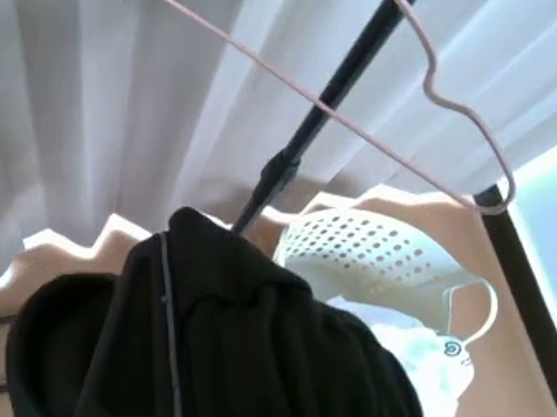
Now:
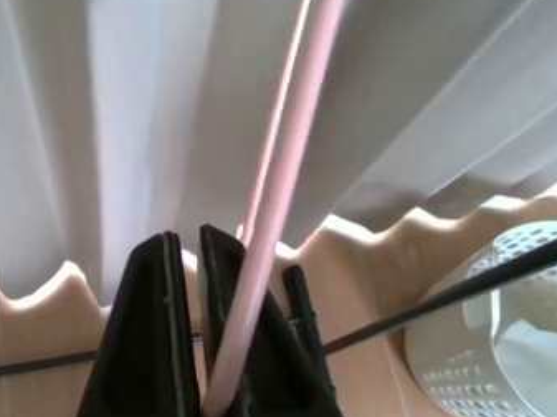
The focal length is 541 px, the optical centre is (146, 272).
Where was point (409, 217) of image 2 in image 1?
[260, 212]
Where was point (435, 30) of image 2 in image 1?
[192, 50]
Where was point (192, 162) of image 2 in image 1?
[41, 152]
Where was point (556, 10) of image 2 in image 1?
[293, 40]
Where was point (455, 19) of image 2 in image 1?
[201, 42]
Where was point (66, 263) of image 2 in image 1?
out of view
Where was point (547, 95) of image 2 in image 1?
[310, 105]
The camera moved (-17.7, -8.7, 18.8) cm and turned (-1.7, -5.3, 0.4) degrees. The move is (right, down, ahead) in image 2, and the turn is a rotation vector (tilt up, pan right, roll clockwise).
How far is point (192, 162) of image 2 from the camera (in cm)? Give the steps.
Same point in image 1: (41, 152)
Lens distortion: small
Corrected for the turn = (41, 152) rotated by (1.7, 5.3, -0.4) degrees = (91, 137)
Shift in x = 91 - 192 = -101 px
Pixels from centre = 91 - 146 = -55 px
Depth = (focal length * move right - pixels from centre * move ahead) / shift = (541 * (-17.7) - (-55) * 18.8) / (-101) = (-9575.7 - (-1034)) / (-101) = -8541.7 / (-101) = 84.6 cm
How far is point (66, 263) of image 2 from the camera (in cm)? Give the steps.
Same point in image 1: out of view, so can't triangulate
Depth ≈ 115.9 cm
